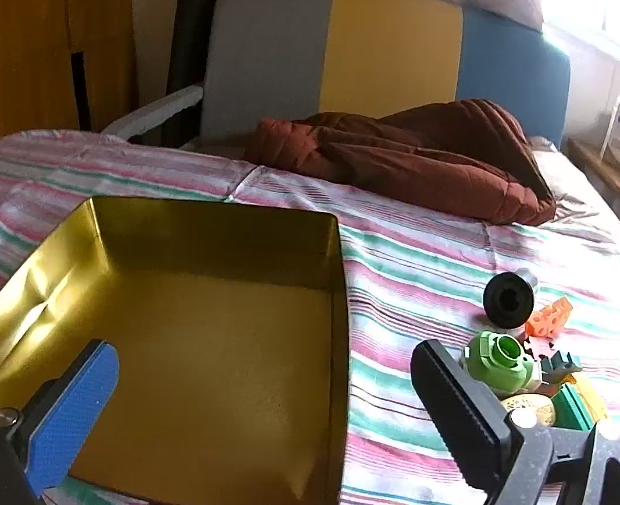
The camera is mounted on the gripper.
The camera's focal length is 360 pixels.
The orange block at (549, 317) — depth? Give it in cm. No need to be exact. 31 centimetres.
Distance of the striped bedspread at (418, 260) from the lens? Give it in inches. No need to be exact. 16 inches.
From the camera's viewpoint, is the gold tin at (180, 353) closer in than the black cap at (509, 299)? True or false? True.
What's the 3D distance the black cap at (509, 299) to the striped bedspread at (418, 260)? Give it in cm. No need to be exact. 12 centimetres.
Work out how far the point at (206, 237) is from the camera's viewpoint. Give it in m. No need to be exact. 0.37 metres.
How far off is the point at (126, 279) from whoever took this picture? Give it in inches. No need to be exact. 13 inches.
